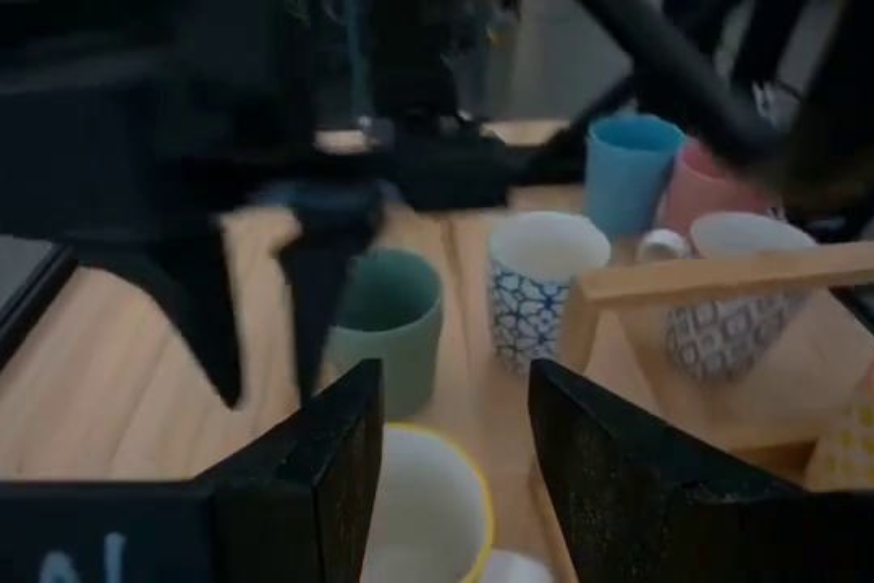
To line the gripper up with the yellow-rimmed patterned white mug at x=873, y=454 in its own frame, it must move 11 centimetres down.
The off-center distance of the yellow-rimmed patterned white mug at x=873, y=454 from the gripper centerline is 21 centimetres right.
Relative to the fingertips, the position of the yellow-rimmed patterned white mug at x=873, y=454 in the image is lower.
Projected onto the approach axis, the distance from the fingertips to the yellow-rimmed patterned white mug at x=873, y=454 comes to 12 centimetres.
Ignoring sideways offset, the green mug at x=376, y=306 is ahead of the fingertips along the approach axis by 28 centimetres.
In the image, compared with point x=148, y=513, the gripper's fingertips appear higher.
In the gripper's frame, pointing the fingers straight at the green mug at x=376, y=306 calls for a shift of 4 centimetres left and 9 centimetres down.
